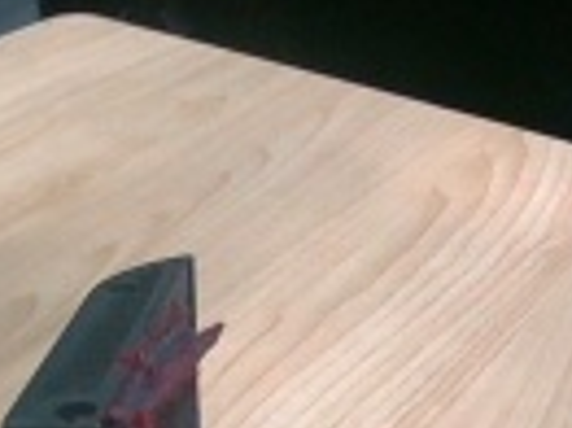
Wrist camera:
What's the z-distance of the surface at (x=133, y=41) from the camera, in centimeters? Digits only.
66.5
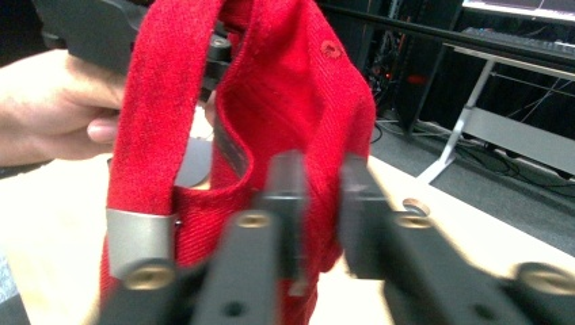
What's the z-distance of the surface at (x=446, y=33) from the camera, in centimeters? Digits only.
103.0
